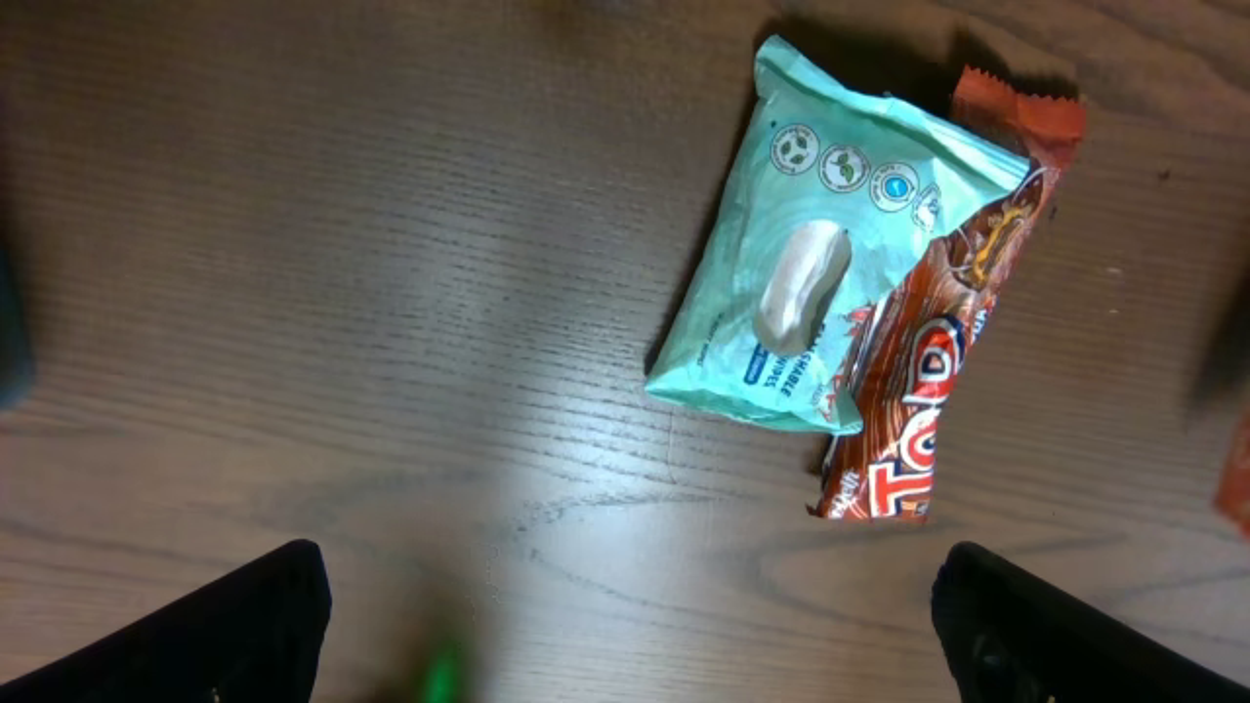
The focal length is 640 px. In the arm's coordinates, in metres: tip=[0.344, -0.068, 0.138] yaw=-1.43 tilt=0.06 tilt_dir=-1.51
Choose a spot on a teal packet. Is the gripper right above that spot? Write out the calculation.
Teal packet: at (862, 176)
Spot straight below the gripper: (601, 263)
Offset right in the image ≈ 0.073 m
Offset up in the image ≈ 0.038 m
Image right, in the arm's axes = (cos(yaw), sin(yaw)) = (cos(-1.43), sin(-1.43)) = (0.140, -0.990)
Image up, in the arm's axes = (-sin(yaw), cos(yaw)) = (0.990, 0.140)
Move = offset right × image right + offset up × image up = 0.073 × (0.140, -0.990) + 0.038 × (0.990, 0.140) = (0.048, -0.067) m
Target = tip + move = (0.344, -0.068) + (0.048, -0.067) = (0.392, -0.135) m
Distance to move = √(0.048² + (-0.067)²) = 0.082 m
Lined up (within 0.02 m)? 0.082 ≥ 0.02, so no
